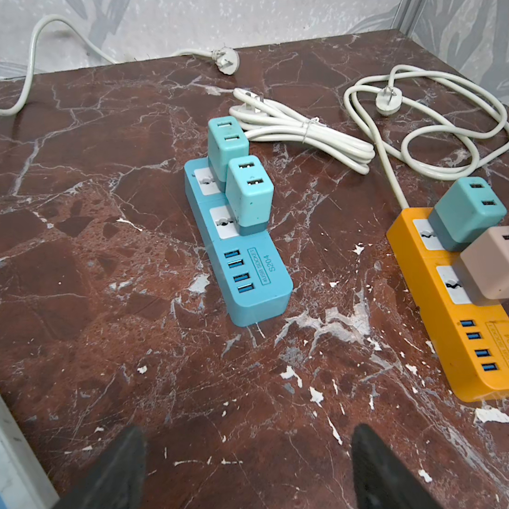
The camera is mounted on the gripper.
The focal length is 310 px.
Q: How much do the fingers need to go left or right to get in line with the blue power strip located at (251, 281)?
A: 0.3 cm to the right
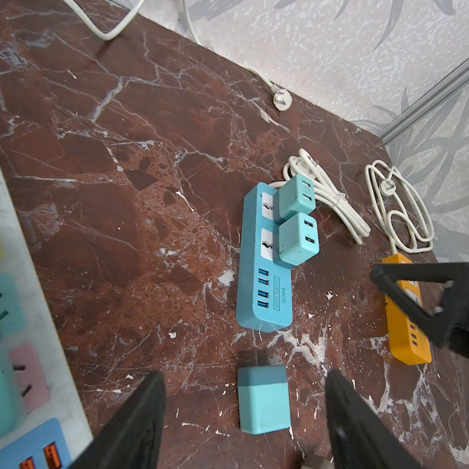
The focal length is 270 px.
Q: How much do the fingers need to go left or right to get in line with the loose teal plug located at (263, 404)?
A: 1.5 cm to the right
